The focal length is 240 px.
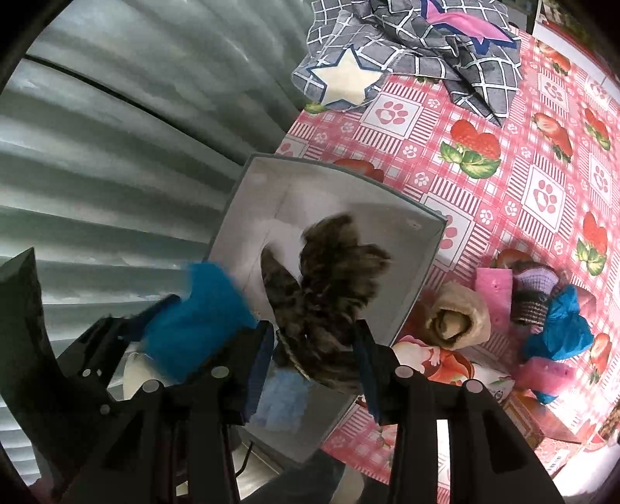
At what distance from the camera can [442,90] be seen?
24.3 centimetres

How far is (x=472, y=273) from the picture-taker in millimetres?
229

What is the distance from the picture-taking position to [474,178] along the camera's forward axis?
0.757ft

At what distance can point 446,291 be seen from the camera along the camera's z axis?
20.0 centimetres

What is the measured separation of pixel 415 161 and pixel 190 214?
26.63 inches

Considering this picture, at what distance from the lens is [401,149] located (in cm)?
26.6

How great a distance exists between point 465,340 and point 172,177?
2.401 ft

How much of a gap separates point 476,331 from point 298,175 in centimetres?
22.5

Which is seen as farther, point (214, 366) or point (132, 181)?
point (132, 181)

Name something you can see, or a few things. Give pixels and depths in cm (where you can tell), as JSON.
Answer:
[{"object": "white star", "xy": [347, 79], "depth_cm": 27.1}, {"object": "pink sponge", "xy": [494, 291], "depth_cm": 20.0}, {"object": "pink strawberry tablecloth", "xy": [503, 174], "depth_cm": 21.4}, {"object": "blue cloth", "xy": [561, 321]}, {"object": "rolled beige cloth", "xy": [457, 317], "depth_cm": 17.4}]

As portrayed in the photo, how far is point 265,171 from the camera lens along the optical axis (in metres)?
0.24

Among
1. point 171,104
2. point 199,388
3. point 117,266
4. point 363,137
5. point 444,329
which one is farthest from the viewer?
point 117,266

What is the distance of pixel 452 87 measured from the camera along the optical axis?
0.23 m

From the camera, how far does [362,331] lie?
0.332ft

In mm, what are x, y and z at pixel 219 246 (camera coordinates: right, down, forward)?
(-101, -18, 245)

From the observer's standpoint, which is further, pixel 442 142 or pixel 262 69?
pixel 262 69

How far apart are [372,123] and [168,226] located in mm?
642

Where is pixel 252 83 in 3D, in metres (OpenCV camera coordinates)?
(-0.194, -0.589, 0.606)
